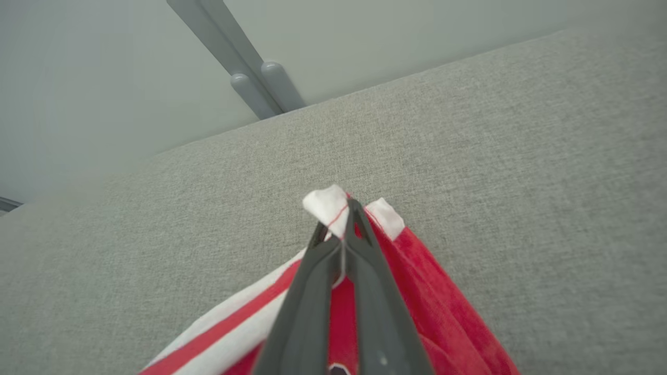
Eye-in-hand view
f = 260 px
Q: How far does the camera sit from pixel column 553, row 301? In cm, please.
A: Its depth is about 11.0 centimeters.
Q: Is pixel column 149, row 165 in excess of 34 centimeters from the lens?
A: No.
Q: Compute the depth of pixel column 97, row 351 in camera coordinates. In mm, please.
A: The camera is 169 millimeters from pixel column 97, row 351.
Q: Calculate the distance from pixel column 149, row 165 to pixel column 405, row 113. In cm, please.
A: They're about 25.4 centimeters apart.
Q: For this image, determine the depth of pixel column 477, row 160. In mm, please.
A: It's 153 millimeters away.
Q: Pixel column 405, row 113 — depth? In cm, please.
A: Estimated at 19.1 centimeters.
